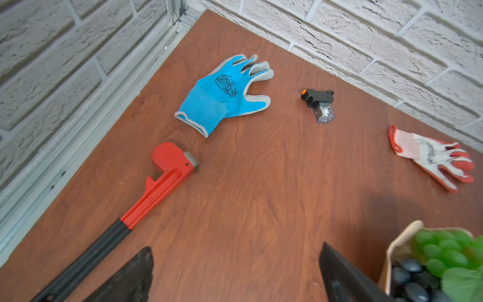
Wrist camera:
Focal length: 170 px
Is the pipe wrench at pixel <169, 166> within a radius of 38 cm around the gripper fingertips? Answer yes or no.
Yes.
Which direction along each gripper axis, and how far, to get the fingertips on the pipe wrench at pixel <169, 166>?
9.6 cm left, 3.4 cm down, 14.3 cm forward.
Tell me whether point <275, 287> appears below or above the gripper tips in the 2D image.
Below.
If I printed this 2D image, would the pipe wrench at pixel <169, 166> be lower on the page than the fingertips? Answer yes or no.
No.
